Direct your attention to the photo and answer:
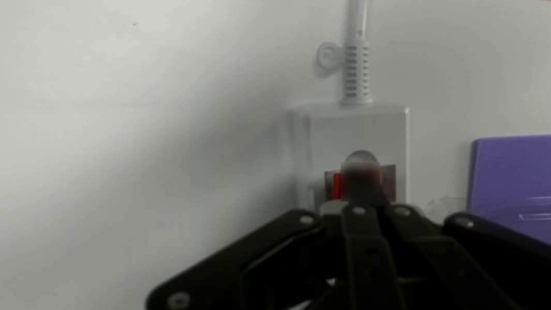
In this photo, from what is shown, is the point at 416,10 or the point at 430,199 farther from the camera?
the point at 430,199

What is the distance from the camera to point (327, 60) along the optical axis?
19.2 centimetres

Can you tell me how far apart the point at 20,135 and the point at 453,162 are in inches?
8.78

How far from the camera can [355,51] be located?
19.3cm

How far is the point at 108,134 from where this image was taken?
0.188 meters

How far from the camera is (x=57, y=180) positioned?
0.190m

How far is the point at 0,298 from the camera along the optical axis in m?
0.197

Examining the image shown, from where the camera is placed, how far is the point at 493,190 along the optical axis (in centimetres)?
21.7

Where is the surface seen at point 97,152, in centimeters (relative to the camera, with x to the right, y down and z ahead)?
(-8.7, -0.1, 18.9)

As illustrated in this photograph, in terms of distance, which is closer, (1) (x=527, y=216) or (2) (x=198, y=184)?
(2) (x=198, y=184)

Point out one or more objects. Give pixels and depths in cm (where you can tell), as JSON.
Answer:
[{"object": "orange-red switch", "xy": [336, 187], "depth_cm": 16.7}, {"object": "white cord", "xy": [358, 6]}]

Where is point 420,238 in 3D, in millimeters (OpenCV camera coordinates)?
(40, 23, 104)

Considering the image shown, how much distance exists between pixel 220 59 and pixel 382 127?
0.279ft

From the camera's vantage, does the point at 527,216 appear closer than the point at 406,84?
No

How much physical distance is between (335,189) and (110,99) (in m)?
0.115

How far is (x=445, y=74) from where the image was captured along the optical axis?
201 millimetres

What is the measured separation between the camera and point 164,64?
185 mm

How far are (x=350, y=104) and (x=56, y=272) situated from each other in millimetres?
172
